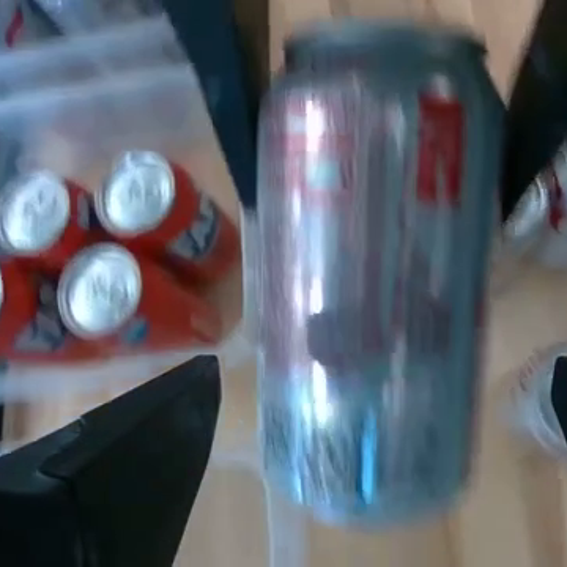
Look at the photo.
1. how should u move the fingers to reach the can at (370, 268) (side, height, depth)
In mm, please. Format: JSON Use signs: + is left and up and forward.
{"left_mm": 4, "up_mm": 18, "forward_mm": 20}
